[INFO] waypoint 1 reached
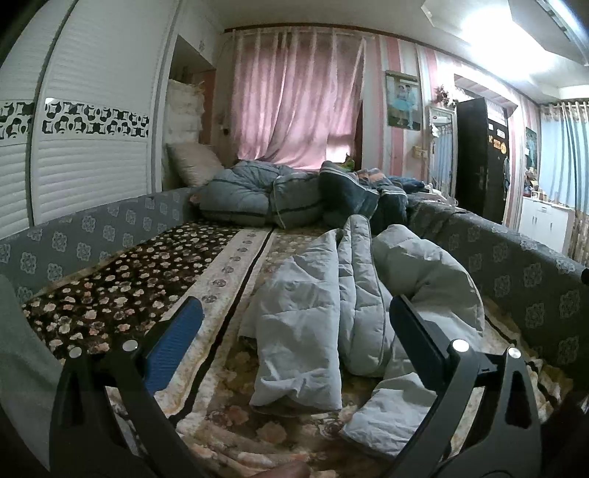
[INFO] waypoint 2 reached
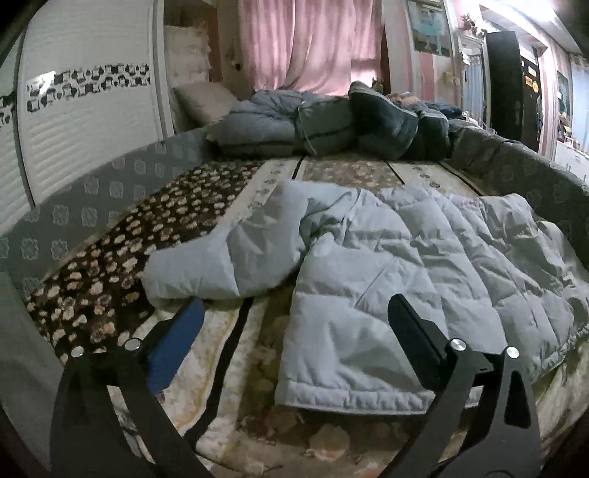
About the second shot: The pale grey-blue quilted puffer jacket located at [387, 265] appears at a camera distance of 0.32 m.
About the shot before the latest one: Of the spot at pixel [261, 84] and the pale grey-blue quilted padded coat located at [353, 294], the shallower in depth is the pale grey-blue quilted padded coat located at [353, 294].
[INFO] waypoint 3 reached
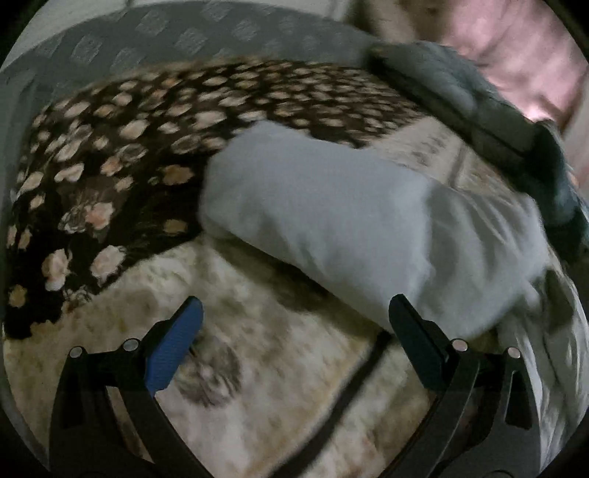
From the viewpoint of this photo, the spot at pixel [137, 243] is 0.16 m away.
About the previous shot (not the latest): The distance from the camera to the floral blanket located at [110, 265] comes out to 0.46 m.
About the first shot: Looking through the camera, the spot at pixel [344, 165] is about 2.28 m away.
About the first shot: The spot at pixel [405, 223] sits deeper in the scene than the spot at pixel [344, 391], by 0.92 m.
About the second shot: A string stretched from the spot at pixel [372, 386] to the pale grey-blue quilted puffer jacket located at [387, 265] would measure 0.19 m.
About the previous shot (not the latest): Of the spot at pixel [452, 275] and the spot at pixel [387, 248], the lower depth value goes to the spot at pixel [452, 275].
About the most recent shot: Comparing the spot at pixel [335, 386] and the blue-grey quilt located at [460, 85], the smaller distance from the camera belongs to the spot at pixel [335, 386].
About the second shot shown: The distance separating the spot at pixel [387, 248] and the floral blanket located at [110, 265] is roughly 0.66 m.
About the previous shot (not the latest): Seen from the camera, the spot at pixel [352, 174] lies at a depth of 0.84 m.
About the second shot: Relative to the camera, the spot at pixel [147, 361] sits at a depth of 0.06 m.
